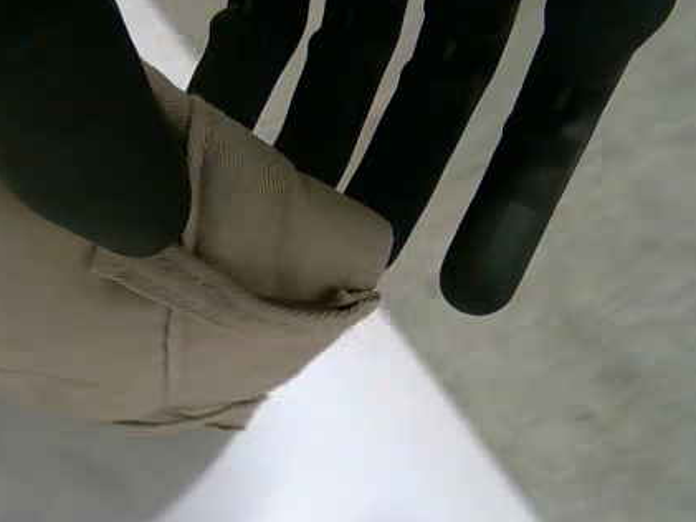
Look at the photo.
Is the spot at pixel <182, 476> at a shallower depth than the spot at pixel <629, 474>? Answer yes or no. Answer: Yes.
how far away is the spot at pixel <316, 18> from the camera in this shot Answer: It's about 79.3 cm away.
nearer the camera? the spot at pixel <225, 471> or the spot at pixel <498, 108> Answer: The spot at pixel <225, 471> sits closer.
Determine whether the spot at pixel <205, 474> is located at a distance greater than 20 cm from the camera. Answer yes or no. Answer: Yes.
